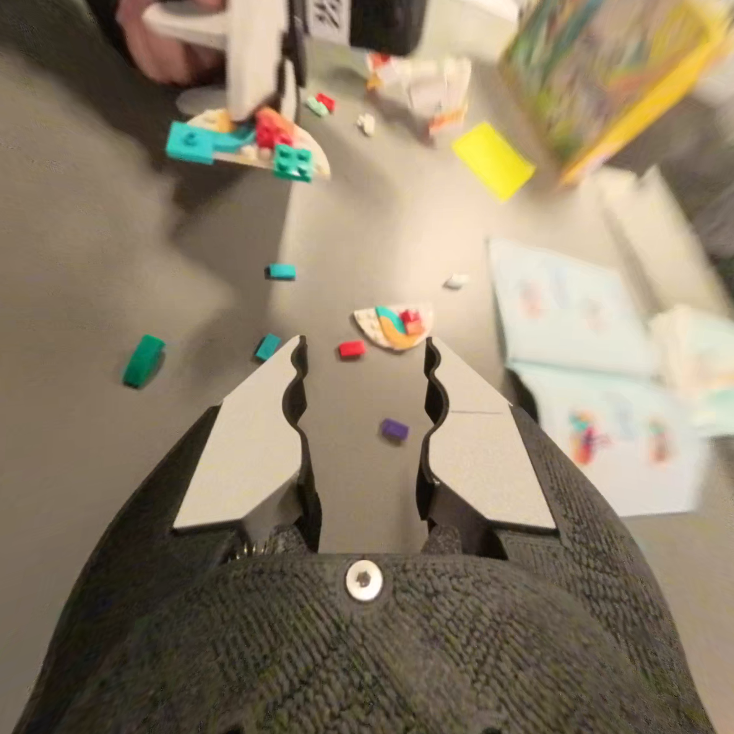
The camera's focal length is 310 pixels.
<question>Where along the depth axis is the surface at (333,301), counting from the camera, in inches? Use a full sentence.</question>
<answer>Relative to the camera, the surface at (333,301) sits at a depth of 8.2 in.</answer>
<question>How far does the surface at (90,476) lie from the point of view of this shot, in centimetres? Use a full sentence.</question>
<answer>Measured from the camera, the surface at (90,476) is 13.8 cm away.</answer>
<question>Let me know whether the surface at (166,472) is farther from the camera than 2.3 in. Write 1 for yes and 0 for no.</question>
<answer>1</answer>
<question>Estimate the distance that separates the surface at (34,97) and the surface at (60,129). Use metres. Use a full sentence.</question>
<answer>distance from the surface at (34,97) to the surface at (60,129) is roughly 0.024 m</answer>
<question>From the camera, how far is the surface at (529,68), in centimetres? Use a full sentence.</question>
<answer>Measured from the camera, the surface at (529,68) is 37.0 cm away.</answer>
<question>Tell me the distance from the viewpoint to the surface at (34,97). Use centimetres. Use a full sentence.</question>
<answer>The surface at (34,97) appears at a camera distance of 17.8 cm.</answer>
